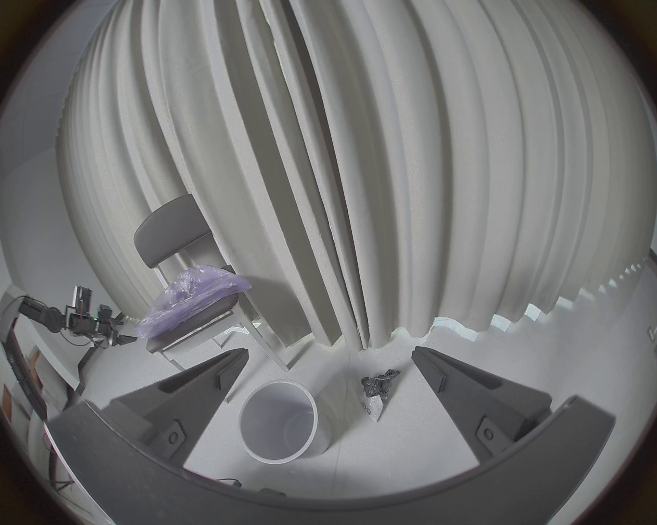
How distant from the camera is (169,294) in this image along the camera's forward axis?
0.521 meters

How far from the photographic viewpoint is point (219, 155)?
42.0cm

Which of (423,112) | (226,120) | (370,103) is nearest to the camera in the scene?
(423,112)

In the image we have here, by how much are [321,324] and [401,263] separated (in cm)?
36.7

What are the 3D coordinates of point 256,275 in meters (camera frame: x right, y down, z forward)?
(-0.256, 0.042, 0.608)

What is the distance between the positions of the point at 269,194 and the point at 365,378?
24.90 inches

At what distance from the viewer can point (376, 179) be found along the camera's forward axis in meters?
0.412

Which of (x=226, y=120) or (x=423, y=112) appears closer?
(x=423, y=112)

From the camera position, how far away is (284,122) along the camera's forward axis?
12.09 inches

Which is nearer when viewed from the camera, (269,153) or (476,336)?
(269,153)

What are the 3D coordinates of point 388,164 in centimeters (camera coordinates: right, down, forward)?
(15.3, -25.3, 40.4)

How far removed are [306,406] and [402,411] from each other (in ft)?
1.060

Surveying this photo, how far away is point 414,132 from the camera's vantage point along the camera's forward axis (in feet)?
1.022

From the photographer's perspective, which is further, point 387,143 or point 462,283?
point 462,283

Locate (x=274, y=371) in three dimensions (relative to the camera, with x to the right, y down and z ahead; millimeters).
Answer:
(-243, 489, 710)

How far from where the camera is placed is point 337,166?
38.2 centimetres

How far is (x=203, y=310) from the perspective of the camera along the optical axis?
0.464 metres

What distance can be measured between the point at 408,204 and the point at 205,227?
0.781 metres

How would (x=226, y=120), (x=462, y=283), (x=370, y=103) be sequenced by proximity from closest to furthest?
(x=370, y=103) → (x=226, y=120) → (x=462, y=283)

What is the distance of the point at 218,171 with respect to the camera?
1.429 ft

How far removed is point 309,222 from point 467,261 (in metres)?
0.487

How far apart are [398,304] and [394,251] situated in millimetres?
236

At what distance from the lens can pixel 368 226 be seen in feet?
1.347
